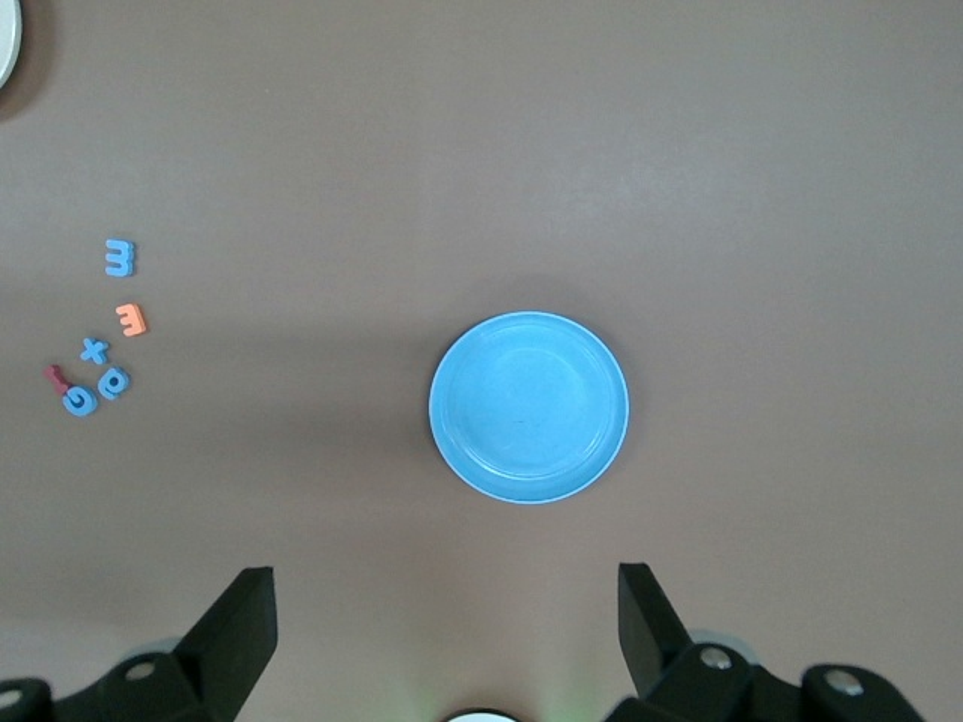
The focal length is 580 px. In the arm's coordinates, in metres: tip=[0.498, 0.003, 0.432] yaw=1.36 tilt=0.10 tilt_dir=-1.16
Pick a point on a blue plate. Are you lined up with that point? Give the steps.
Blue plate: at (530, 394)
Going straight down, the gripper lands at: (506, 347)
Gap right in the image ≈ 0.025 m
Gap up in the image ≈ -0.049 m
Image right, in the arm's axes = (cos(yaw), sin(yaw)) = (cos(1.36), sin(1.36)) = (0.209, 0.978)
Image up, in the arm's axes = (-sin(yaw), cos(yaw)) = (-0.978, 0.209)
Move = gap right · image right + gap up · image up = 0.025 · (0.209, 0.978) + (-0.049) · (-0.978, 0.209) = (0.053, 0.014) m
Target = tip + move = (0.498, 0.003) + (0.053, 0.014) = (0.551, 0.017) m
Distance to move = √(0.053² + 0.014²) = 0.055 m
Lined up (within 0.02 m)? 0.055 ≥ 0.02, so no
